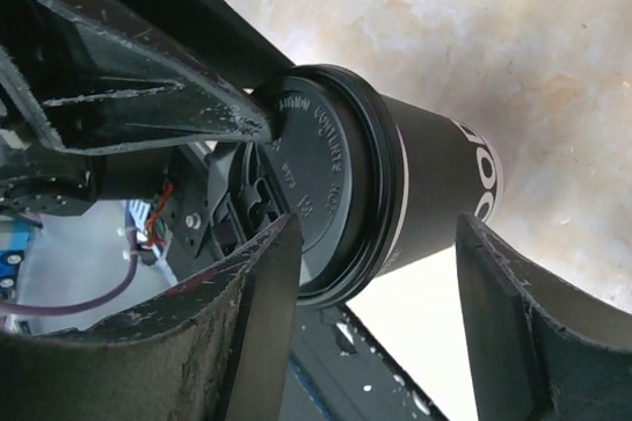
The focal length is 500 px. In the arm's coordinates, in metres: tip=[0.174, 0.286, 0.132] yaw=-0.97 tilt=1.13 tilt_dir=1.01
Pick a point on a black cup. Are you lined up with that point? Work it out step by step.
Black cup: at (379, 167)
Where the gripper would land if it went straight down: (542, 217)
Offset right in the picture ~ -0.010 m
Offset up in the picture ~ 0.018 m
Picture right, in the arm's axes = (cos(yaw), sin(yaw)) = (cos(-0.97), sin(-0.97)) = (0.565, -0.825)
Picture up, in the arm's axes = (-sin(yaw), cos(yaw)) = (0.825, 0.565)
Move = offset right * picture right + offset up * picture up = -0.010 * (0.565, -0.825) + 0.018 * (0.825, 0.565) = (0.009, 0.018) m
Goal = tip + move = (0.174, 0.286) + (0.009, 0.018) = (0.183, 0.304) m
Distance to move = sqrt(0.009**2 + 0.018**2) = 0.02012 m
Lined up (within 0.02 m)? 0.02012 >= 0.02, so no
